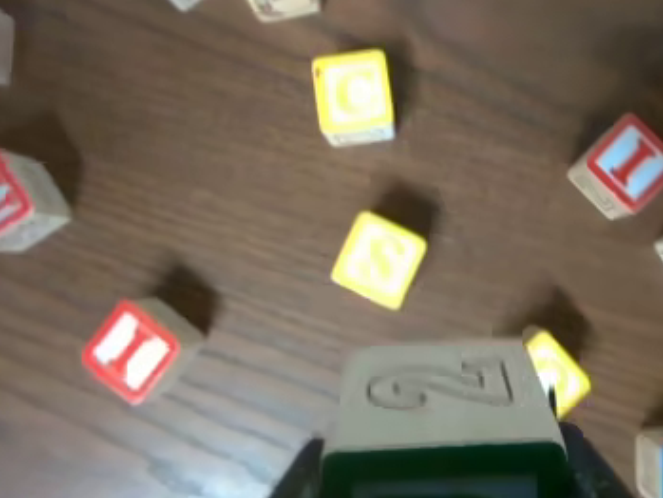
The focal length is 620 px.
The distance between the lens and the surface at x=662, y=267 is 25.8 centimeters.
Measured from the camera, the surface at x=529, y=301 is 26.6 centimeters away.
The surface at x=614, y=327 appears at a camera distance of 26.0 centimeters.
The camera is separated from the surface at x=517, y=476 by 7.1 centimeters.
